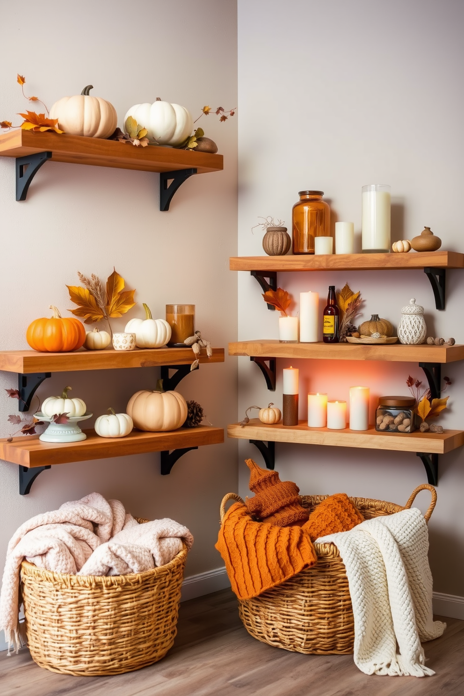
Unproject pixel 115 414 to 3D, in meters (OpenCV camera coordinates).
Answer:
(-0.39, 0.22, 2.38)

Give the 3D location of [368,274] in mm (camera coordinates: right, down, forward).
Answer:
(521, -279, 2707)

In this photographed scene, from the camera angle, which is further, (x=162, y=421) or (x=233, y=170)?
(x=233, y=170)

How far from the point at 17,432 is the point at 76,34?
1.36m

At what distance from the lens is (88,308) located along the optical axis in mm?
2457

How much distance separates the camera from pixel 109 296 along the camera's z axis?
254 centimetres

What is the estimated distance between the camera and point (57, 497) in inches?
95.4

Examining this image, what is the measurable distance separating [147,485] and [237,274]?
96 cm

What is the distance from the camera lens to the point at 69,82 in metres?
2.40

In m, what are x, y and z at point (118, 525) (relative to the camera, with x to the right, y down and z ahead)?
(-0.37, 0.58, 2.35)

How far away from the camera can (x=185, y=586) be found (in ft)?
9.15

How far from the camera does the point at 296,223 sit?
2713 mm

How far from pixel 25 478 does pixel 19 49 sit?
1.37 meters

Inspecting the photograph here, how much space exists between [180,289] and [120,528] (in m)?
0.95

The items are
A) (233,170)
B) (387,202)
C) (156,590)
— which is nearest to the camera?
(156,590)

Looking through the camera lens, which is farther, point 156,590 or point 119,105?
point 119,105

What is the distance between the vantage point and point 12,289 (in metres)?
2.29

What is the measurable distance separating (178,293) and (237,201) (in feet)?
1.73

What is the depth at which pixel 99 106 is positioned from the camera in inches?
86.4

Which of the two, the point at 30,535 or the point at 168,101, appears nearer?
the point at 30,535

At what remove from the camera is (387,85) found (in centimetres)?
263

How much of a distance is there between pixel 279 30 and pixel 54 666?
2.47 meters

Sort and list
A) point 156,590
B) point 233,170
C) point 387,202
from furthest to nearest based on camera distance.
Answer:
point 233,170, point 387,202, point 156,590
